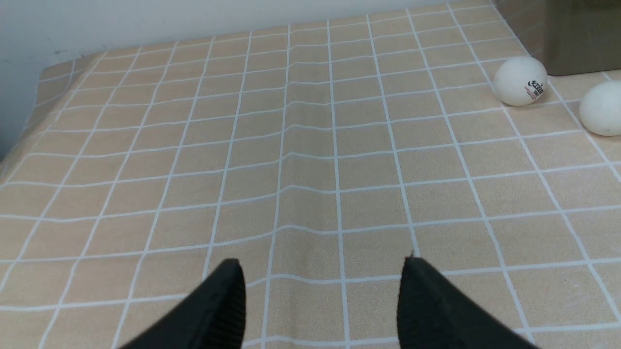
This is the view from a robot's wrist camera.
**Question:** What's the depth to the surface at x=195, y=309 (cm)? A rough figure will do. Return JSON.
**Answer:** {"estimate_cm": 9}

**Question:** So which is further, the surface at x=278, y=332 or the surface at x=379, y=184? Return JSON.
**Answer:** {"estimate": "surface at x=379, y=184"}

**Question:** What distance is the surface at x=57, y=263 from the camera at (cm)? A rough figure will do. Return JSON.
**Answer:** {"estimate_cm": 32}

